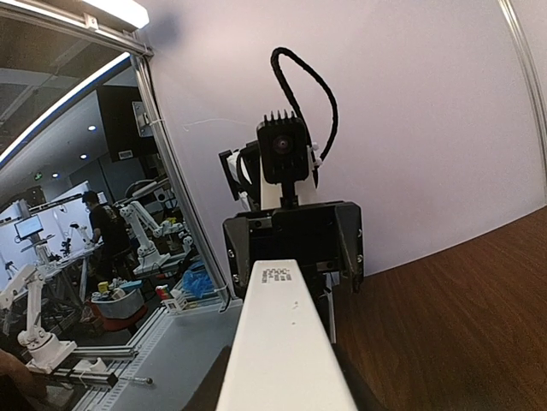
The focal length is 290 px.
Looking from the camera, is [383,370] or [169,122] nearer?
[383,370]

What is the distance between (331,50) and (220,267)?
625 millimetres

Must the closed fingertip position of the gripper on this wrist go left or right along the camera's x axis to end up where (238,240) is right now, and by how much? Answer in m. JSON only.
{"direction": "left", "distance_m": 0.028}

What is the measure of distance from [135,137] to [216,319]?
552 mm

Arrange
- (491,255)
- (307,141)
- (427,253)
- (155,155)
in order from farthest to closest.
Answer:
(155,155) > (427,253) > (491,255) > (307,141)

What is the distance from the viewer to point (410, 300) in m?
0.51

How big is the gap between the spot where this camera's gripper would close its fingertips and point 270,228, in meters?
0.14

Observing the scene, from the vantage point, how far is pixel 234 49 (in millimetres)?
634

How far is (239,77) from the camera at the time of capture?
64.9cm

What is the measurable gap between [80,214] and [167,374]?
3817 millimetres

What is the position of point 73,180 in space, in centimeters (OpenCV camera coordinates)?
(-335.4, -37.9, 396.3)

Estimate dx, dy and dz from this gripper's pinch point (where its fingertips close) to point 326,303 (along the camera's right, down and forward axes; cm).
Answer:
(10.6, 16.4, 51.1)

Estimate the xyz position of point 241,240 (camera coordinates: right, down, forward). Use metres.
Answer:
(-0.025, 0.025, 0.198)

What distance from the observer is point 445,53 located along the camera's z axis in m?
0.57

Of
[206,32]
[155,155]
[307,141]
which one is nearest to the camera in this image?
[307,141]

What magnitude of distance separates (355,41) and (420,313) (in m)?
0.60

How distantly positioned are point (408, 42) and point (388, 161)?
0.30 m

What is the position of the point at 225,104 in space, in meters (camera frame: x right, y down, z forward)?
(-0.127, -0.238, 0.669)

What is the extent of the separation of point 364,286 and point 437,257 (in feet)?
0.62

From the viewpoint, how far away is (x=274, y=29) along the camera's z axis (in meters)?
0.61

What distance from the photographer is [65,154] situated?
3.77 metres

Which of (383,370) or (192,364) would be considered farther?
(192,364)

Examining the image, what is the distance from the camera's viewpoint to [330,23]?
23.42 inches

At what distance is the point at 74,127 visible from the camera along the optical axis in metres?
3.64

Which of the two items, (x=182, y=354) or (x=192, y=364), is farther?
(x=182, y=354)

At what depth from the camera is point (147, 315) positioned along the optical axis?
1.70 metres

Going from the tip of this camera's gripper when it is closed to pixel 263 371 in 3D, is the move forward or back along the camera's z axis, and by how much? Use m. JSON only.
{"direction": "back", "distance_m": 0.035}
